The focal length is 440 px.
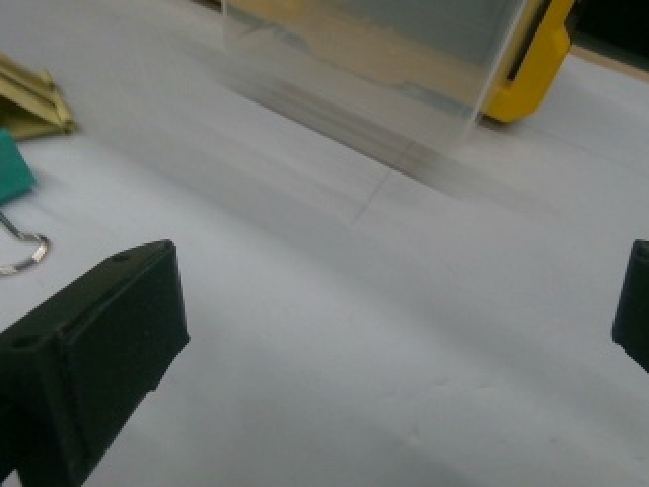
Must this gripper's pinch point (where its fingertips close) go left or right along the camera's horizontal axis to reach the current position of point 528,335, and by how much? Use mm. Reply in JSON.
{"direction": "right", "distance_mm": 52}

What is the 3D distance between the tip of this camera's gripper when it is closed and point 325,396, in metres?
0.04

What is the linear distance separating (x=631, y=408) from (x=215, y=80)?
0.23m

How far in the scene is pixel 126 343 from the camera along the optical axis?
6.8 cm

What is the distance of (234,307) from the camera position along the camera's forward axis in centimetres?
14.0

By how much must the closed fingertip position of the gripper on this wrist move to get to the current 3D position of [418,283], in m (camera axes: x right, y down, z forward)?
(0.016, 0.006, 0.045)

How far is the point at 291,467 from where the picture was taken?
111 mm

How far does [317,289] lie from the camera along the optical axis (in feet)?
0.49

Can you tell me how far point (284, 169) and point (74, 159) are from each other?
3.11 inches

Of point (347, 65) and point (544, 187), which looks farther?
point (544, 187)

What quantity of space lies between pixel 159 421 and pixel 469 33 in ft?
0.47

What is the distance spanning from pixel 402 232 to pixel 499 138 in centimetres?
10.1

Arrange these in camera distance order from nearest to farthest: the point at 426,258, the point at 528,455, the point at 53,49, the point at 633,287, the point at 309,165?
the point at 633,287
the point at 528,455
the point at 426,258
the point at 309,165
the point at 53,49

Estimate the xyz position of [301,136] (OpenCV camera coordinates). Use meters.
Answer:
(-0.010, -0.049, 0.206)

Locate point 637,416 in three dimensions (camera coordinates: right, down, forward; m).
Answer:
(0.100, 0.055, 0.131)

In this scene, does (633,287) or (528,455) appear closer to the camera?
(633,287)

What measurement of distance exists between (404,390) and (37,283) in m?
0.11

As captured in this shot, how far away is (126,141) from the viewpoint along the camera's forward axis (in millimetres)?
185

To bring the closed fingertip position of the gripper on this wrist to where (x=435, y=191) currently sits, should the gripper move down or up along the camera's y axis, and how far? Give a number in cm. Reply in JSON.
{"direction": "up", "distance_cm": 3.2}

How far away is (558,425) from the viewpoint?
0.13m

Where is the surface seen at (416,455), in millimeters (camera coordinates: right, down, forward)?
(25, 57, 116)

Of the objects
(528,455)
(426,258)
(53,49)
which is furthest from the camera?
(53,49)

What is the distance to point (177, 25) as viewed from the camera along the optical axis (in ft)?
0.85

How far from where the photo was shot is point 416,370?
0.13 meters

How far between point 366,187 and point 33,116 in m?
0.13

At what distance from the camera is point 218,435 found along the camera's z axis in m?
0.11
